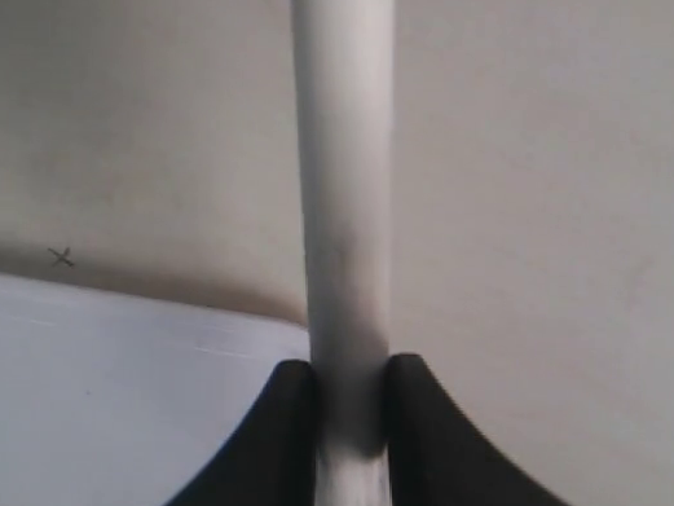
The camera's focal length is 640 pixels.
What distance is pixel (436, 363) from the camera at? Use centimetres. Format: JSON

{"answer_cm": 21.5}

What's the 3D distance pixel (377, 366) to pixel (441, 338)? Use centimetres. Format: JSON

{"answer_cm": 10.5}

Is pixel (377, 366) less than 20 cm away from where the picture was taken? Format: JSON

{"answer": true}

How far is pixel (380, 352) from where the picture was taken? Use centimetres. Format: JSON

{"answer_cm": 11.1}

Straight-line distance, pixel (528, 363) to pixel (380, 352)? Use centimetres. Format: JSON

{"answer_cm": 11.4}

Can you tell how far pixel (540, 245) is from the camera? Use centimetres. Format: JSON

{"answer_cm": 19.8}

